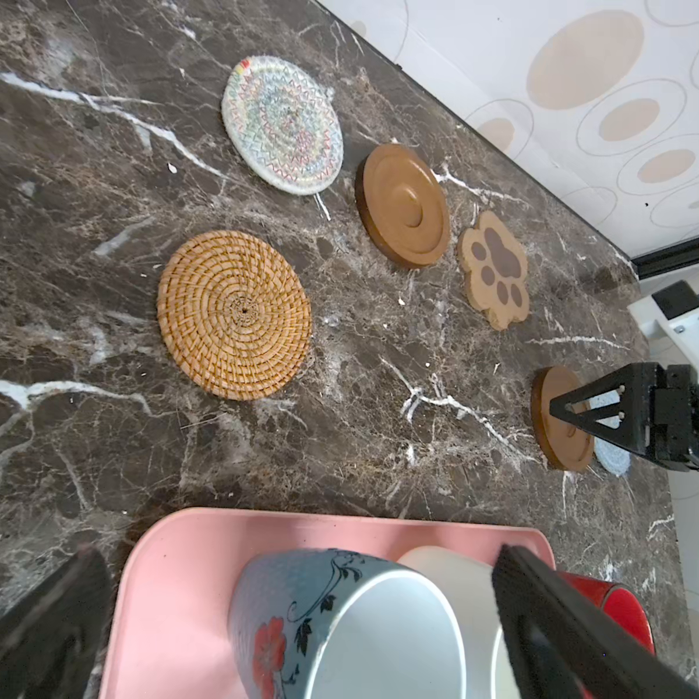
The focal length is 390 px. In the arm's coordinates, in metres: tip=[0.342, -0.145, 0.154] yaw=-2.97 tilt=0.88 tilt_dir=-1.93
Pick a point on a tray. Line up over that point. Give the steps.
Tray: pixel (168, 659)
Spot straight below the gripper: (162, 516)
Gap right in the picture: about 0.011 m
Gap up in the picture: about -0.066 m
Picture right, in the arm's axes = (cos(yaw), sin(yaw)) = (cos(-2.97), sin(-2.97)) = (-0.985, -0.171)
Picture up, in the arm's axes = (-sin(yaw), cos(yaw)) = (0.171, -0.985)
Move = gap right * picture right + gap up * picture up = 0.011 * (-0.985, -0.171) + (-0.066) * (0.171, -0.985) = (-0.022, 0.063) m
Target = tip + move = (0.342, -0.145) + (-0.022, 0.063) = (0.320, -0.082) m
Distance to move = sqrt((-0.022)^2 + 0.063^2) = 0.067 m
Lined up already (within 0.02 m)? 0.067 >= 0.02, so no
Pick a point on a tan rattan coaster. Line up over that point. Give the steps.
Tan rattan coaster: pixel (233, 304)
Spot straight below the gripper: (162, 516)
Gap right in the picture: about 0.036 m
Gap up in the picture: about 0.118 m
Picture right, in the arm's axes = (cos(yaw), sin(yaw)) = (cos(-2.97), sin(-2.97)) = (-0.985, -0.171)
Picture up, in the arm's axes = (-sin(yaw), cos(yaw)) = (0.171, -0.985)
Move = gap right * picture right + gap up * picture up = 0.036 * (-0.985, -0.171) + 0.118 * (0.171, -0.985) = (-0.015, -0.122) m
Target = tip + move = (0.342, -0.145) + (-0.015, -0.122) = (0.327, -0.267) m
Distance to move = sqrt((-0.015)^2 + (-0.122)^2) = 0.123 m
Lined up already (within 0.02 m)? 0.123 >= 0.02, so no
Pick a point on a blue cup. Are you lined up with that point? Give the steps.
Blue cup: pixel (358, 649)
Spot straight below the gripper: (162, 516)
Gap right in the picture: about 0.094 m
Gap up in the picture: about -0.062 m
Picture right, in the arm's axes = (cos(yaw), sin(yaw)) = (cos(-2.97), sin(-2.97)) = (-0.985, -0.171)
Picture up, in the arm's axes = (-sin(yaw), cos(yaw)) = (0.171, -0.985)
Move = gap right * picture right + gap up * picture up = 0.094 * (-0.985, -0.171) + (-0.062) * (0.171, -0.985) = (-0.103, 0.045) m
Target = tip + move = (0.342, -0.145) + (-0.103, 0.045) = (0.239, -0.100) m
Distance to move = sqrt((-0.103)^2 + 0.045^2) = 0.112 m
Lined up (within 0.02 m)? 0.112 >= 0.02, so no
